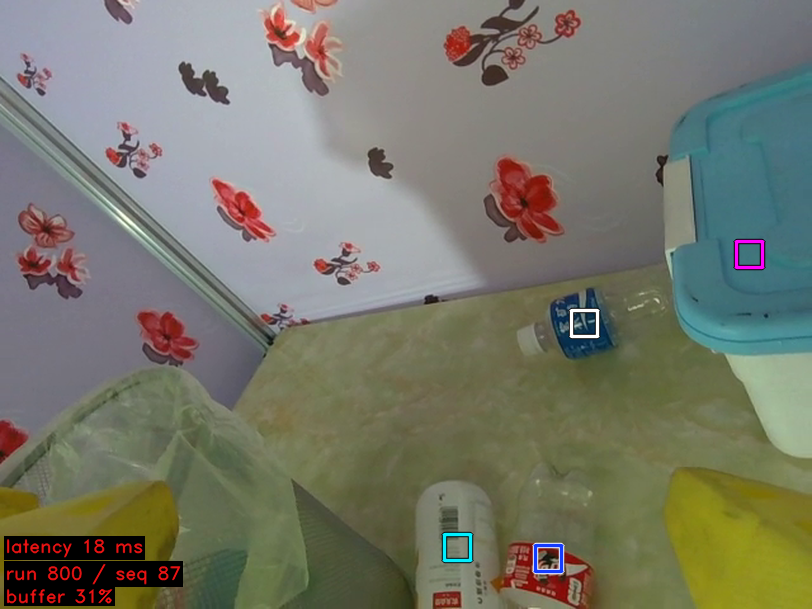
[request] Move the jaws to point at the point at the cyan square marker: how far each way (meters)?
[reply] 0.035 m right, then 0.253 m down.
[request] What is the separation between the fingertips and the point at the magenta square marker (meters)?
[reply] About 0.262 m.
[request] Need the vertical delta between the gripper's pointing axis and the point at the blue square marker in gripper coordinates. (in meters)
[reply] 0.228 m down.
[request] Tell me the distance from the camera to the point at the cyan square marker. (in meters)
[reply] About 0.376 m.
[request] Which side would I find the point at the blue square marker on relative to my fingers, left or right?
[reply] Right.
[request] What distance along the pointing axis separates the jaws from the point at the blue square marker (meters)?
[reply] About 0.165 m.
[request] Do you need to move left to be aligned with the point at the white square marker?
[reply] No.
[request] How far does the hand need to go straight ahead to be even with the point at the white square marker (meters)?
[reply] About 0.347 m.
